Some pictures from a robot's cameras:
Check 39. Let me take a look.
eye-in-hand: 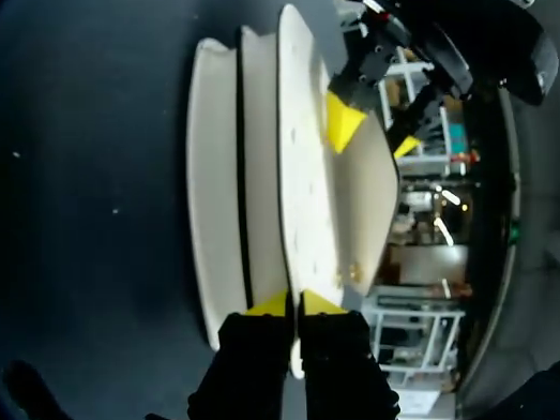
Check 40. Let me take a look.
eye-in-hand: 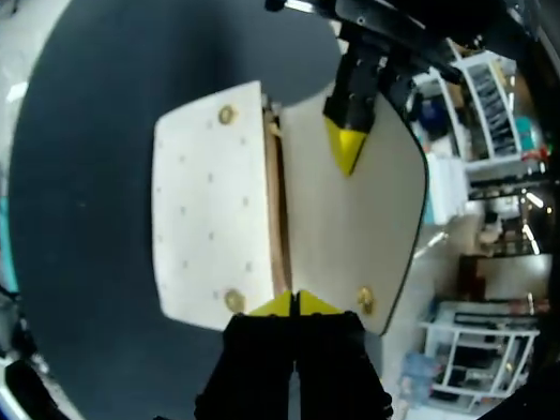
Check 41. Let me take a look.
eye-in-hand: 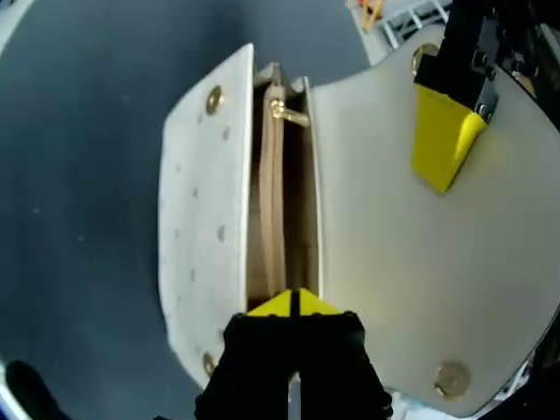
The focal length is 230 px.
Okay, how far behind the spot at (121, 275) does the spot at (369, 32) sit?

Seen from the camera, the spot at (369, 32) lies further off than the spot at (121, 275) by about 1907 millimetres.

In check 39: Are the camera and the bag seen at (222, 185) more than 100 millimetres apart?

yes

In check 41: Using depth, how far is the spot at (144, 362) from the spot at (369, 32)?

In the real scene, the spot at (144, 362) and the spot at (369, 32) are separated by 3306 millimetres, point to point.

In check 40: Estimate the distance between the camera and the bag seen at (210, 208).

The estimated depth of the bag seen at (210, 208) from the camera is 176 millimetres.

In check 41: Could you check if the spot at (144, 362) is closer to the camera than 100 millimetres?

no

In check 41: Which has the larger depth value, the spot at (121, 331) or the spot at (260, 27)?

Seen from the camera, of the spot at (121, 331) and the spot at (260, 27) the further one is the spot at (260, 27).

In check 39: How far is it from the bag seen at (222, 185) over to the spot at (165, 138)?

A straight line from the bag seen at (222, 185) to the spot at (165, 138) would be 44 millimetres long.

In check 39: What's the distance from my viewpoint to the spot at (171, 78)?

Measured from the camera, the spot at (171, 78) is 101 millimetres away.

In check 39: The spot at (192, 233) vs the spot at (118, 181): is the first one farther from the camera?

yes

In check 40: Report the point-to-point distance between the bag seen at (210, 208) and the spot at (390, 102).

As the crow flies, the bag seen at (210, 208) to the spot at (390, 102) is 149 millimetres.

